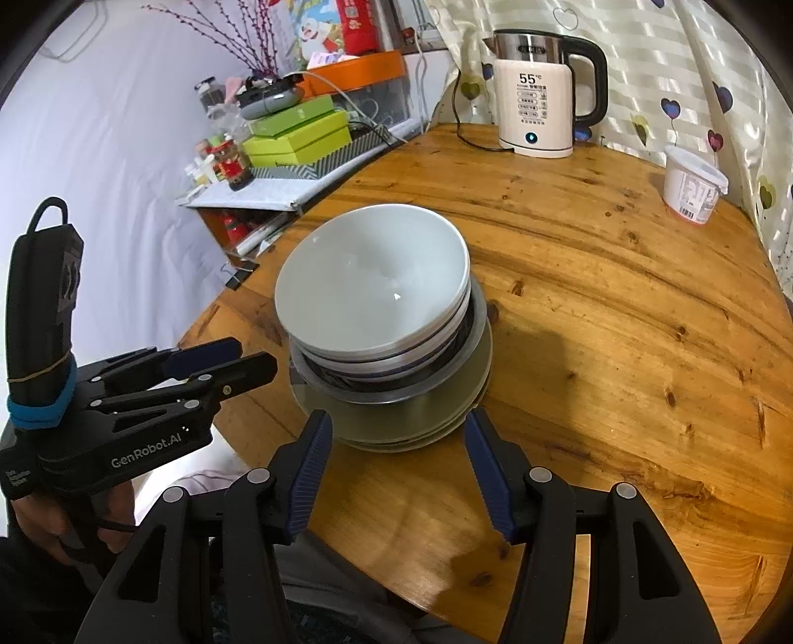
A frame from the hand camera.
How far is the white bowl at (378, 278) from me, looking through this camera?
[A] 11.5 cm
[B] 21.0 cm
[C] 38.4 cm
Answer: B
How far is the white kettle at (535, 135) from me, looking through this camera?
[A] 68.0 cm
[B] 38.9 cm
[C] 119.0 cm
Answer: B
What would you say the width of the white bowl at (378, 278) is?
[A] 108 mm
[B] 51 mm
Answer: A
